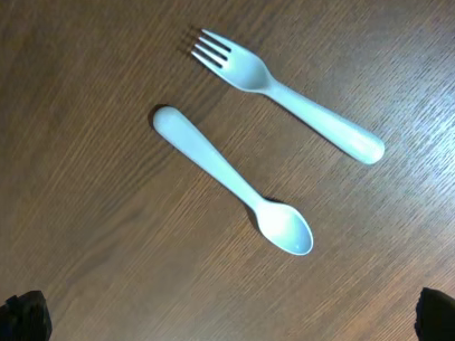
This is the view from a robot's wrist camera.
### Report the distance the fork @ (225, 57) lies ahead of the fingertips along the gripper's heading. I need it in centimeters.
19.0

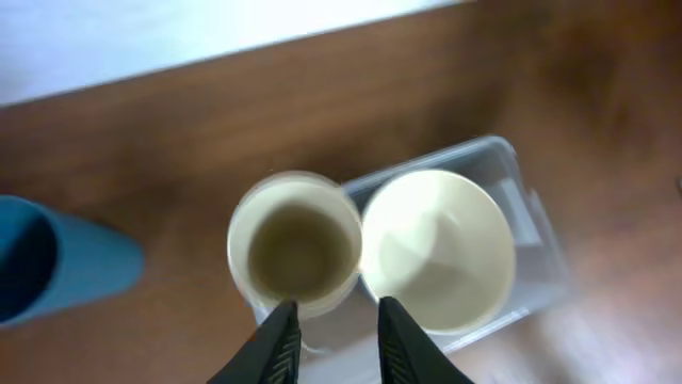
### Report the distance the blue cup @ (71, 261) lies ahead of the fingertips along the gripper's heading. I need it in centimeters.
13.8

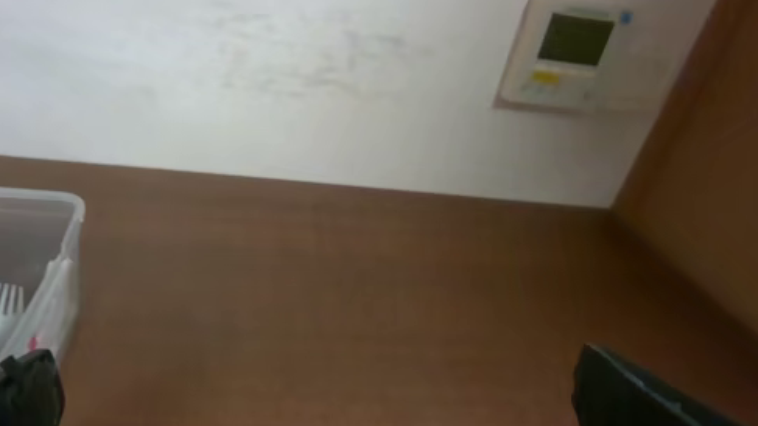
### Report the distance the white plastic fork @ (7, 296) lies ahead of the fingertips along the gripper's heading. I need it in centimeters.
23.8

